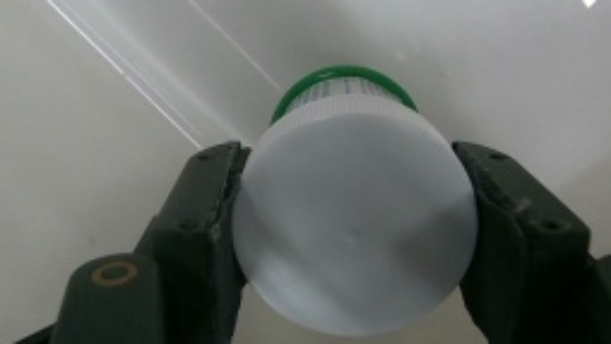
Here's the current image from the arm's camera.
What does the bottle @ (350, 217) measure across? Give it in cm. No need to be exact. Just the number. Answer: 4
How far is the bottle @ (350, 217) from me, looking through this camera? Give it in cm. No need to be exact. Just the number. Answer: 8
